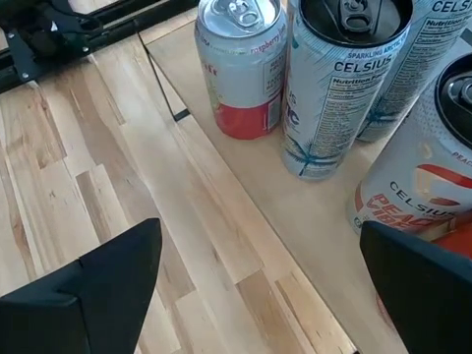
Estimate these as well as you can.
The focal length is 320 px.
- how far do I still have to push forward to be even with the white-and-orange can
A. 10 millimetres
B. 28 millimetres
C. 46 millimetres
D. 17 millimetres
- B
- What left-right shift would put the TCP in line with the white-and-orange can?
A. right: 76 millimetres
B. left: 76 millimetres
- A
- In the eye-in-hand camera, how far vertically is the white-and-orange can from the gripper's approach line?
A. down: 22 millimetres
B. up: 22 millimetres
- B
